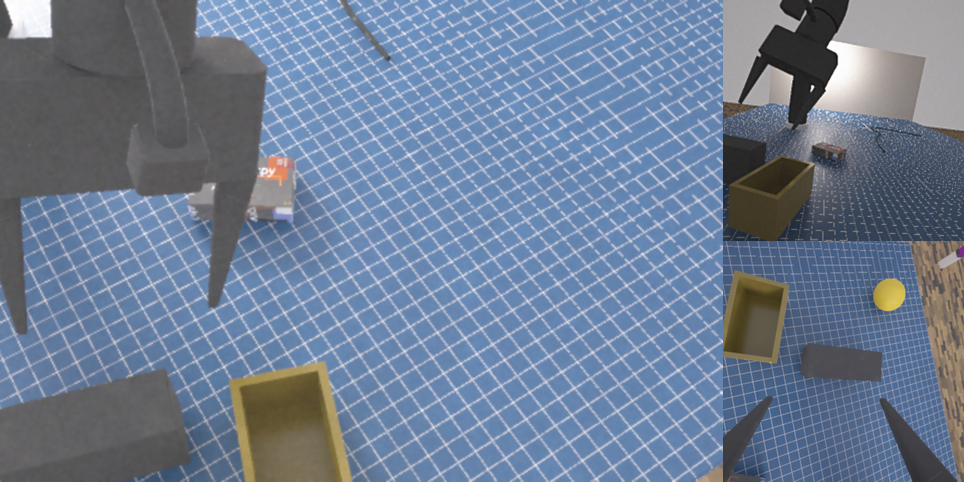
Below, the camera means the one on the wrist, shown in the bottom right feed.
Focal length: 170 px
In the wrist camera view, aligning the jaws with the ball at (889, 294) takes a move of 4.0 inches right and 4.0 inches up.
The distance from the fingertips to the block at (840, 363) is 2.6 inches.
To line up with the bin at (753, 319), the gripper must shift left.
